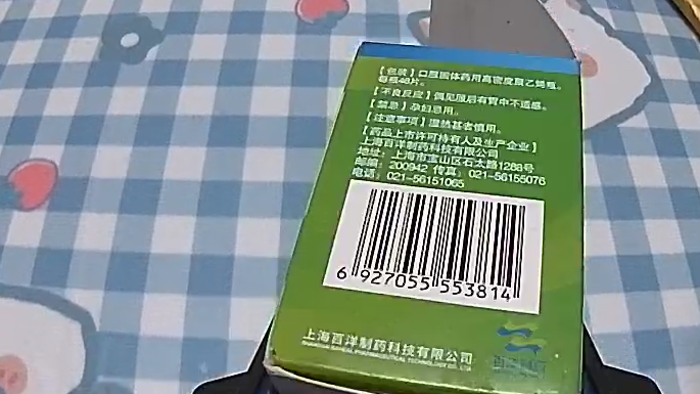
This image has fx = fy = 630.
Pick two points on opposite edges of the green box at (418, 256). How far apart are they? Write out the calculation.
Physical span ~ 4.5 cm
Edge pixels: (296, 246), (582, 271)
Span in pixels = sqrt((582 - 296)**2 + (271 - 246)**2) = 287 px
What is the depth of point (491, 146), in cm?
11.0
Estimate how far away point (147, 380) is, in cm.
17.6
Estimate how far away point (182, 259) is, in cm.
19.9
